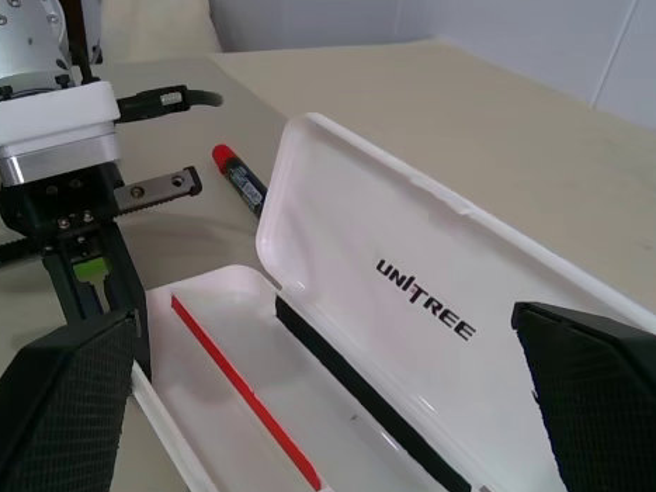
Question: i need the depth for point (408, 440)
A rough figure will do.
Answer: 23 centimeters

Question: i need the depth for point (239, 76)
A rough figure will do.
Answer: 64 centimeters

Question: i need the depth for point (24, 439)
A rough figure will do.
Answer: 6 centimeters

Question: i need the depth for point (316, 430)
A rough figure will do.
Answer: 24 centimeters

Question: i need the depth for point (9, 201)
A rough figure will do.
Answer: 23 centimeters

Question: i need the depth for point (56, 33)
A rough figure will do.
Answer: 25 centimeters

